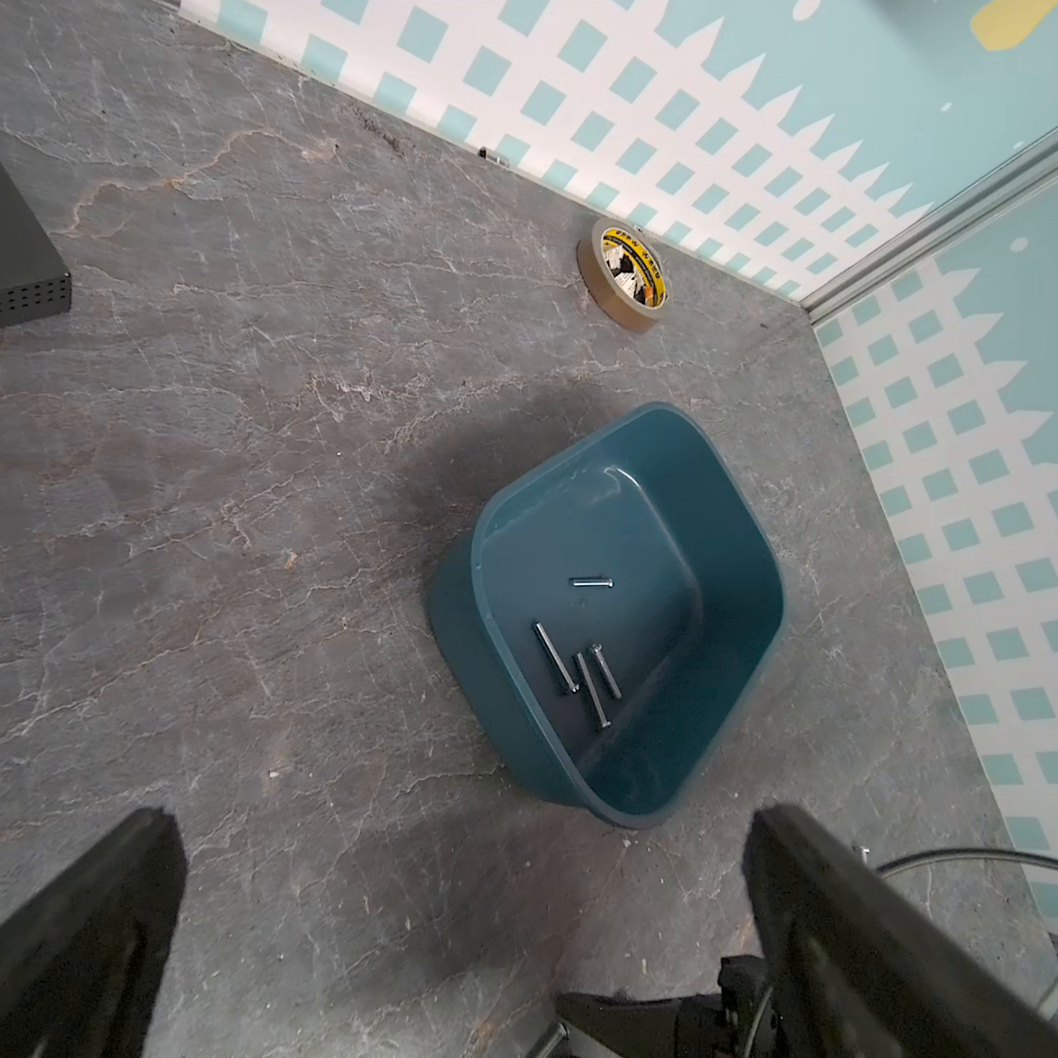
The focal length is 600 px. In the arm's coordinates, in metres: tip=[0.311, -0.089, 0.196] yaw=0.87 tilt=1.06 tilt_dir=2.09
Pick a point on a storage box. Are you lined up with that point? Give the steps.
Storage box: pixel (638, 508)
Going straight down, the gripper lands at: (215, 845)
Gap right in the image ≈ 0.263 m
Gap up in the image ≈ 0.205 m
Image right, in the arm's axes = (cos(yaw), sin(yaw)) = (cos(0.87), sin(0.87)) = (0.645, 0.764)
Image up, in the arm's axes = (-sin(yaw), cos(yaw)) = (-0.764, 0.645)
Move = gap right × image right + gap up × image up = 0.263 × (0.645, 0.764) + 0.205 × (-0.764, 0.645) = (0.013, 0.333) m
New position = tip + move = (0.311, -0.089) + (0.013, 0.333) = (0.324, 0.244) m
Length of the move = √(0.013² + 0.333²) = 0.333 m
Lined up (within 0.02 m)? 0.333 ≥ 0.02, so no
